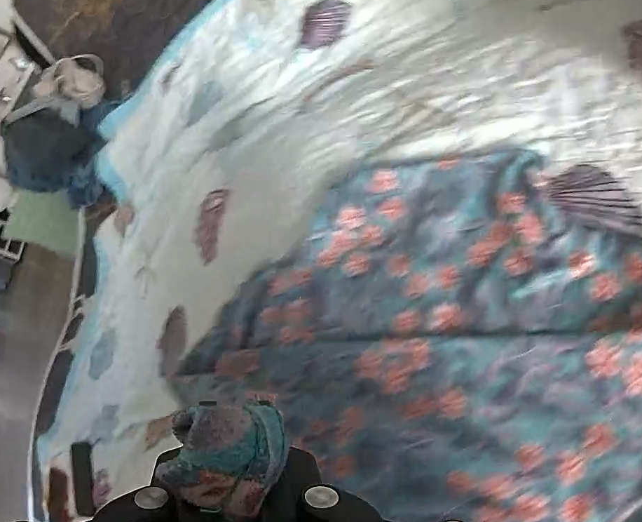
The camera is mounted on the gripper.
deeper of the bed @ [374, 105] and the floral garment @ [479, 358] ... the bed
the spot at [534, 438] depth (from camera) ... 20 cm
distant one of the spot at [535, 290], the spot at [24, 394] ... the spot at [24, 394]
depth of the spot at [333, 219] ... 34 cm
3D dist the bed @ [374, 105] to the spot at [534, 438] ... 31 cm
